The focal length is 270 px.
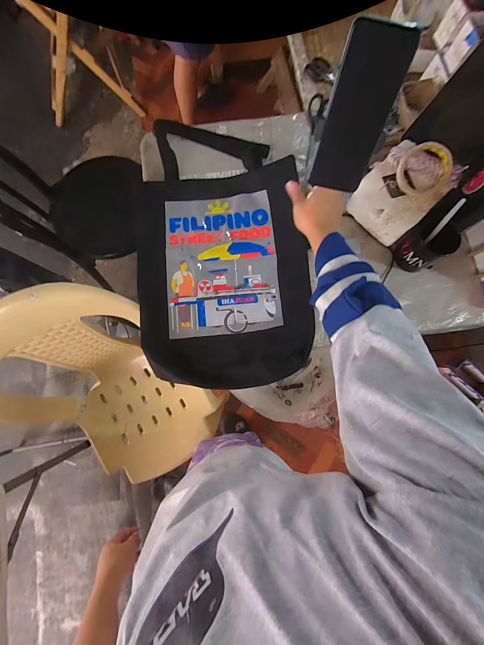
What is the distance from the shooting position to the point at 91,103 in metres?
1.624

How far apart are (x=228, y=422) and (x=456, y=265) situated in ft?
3.423

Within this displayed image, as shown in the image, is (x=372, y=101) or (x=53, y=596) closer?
(x=372, y=101)

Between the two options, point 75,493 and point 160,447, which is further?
point 75,493

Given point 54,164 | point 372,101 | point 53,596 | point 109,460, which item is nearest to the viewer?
point 372,101

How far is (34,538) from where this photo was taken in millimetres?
1281

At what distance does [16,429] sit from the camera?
51.42 inches

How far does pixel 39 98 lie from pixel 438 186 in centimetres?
221.3

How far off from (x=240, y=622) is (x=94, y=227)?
1164 millimetres

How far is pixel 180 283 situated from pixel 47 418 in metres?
0.824

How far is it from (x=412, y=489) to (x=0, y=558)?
799 mm

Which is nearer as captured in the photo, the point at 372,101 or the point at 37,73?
the point at 372,101

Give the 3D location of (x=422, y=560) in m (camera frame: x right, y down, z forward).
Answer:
(0.090, 0.119, 0.135)

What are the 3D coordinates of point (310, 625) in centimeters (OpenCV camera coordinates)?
(3.9, 17.0, 15.1)

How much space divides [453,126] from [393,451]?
0.672 meters

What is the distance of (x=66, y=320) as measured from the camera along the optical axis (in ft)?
1.887

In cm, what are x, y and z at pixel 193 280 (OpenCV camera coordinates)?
(-11.1, -9.6, 61.7)

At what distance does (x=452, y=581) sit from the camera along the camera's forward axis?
0.125 metres

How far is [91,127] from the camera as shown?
1.660 meters

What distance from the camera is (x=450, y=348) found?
1.117 metres

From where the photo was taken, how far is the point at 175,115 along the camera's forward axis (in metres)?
1.707

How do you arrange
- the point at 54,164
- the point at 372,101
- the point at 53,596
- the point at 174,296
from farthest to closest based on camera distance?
the point at 54,164 → the point at 53,596 → the point at 174,296 → the point at 372,101

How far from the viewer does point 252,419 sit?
49.98 inches
